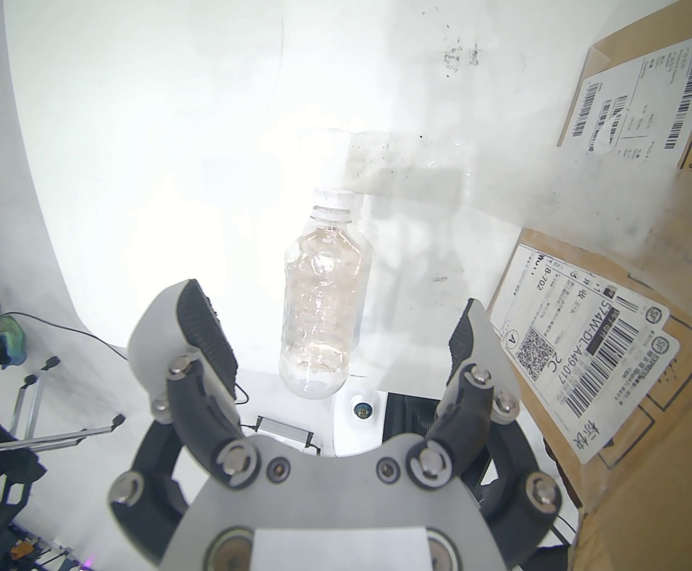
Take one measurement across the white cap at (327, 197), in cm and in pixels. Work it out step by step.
Actual span ≈ 2.9 cm
Opposite edges: (313, 196), (353, 200)
Apparent span = √((353 − 313)² + (200 − 196)²) = 40 px
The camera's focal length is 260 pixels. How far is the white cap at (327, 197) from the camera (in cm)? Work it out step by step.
Depth = focal length × actual span ÷ apparent span = 260 × 2.9 ÷ 40 = 18.9 cm
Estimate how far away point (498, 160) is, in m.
0.190
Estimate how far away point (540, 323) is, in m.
0.167
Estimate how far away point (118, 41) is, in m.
0.184
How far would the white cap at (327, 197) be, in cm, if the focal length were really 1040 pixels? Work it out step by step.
Depth = focal length × actual span ÷ apparent span = 1040 × 2.9 ÷ 40 = 75.4 cm
